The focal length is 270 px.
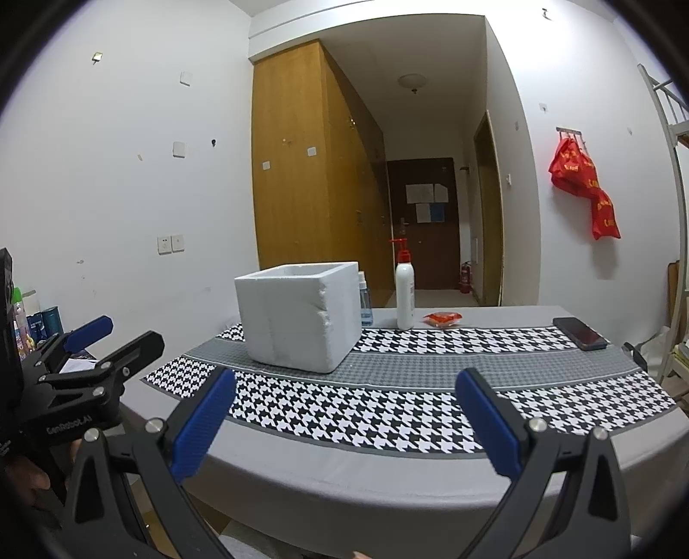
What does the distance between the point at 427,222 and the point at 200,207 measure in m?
3.330

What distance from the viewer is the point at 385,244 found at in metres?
3.501

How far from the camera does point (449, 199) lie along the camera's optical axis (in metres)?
3.624

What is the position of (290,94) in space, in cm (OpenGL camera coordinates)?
(-39.8, 144.7, -149.4)

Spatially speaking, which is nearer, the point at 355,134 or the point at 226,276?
the point at 226,276

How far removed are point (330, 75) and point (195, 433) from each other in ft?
7.575

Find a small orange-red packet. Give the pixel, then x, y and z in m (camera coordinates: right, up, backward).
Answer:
[442, 318], at (0.220, -0.059, -0.564)

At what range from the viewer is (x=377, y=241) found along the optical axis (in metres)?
3.023

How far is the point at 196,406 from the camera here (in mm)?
78

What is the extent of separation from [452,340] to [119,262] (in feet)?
4.219

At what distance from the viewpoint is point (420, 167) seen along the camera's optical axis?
3.638m

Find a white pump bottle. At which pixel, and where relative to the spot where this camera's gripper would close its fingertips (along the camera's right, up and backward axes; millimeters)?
(405,297), offset (129, 26, -433)

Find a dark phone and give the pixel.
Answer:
(580, 333)

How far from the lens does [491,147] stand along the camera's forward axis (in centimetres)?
203.4

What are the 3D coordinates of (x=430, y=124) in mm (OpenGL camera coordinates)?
(1299, 2564, -3274)

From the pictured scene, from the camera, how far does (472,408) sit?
9.1cm

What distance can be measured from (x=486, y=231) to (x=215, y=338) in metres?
2.881

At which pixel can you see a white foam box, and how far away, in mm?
(302, 318), 410 mm

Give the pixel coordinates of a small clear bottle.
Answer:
(365, 301)

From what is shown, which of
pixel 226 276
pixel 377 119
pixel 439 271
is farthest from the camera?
pixel 439 271

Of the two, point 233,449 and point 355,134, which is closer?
point 233,449

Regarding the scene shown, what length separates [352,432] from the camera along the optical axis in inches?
10.98
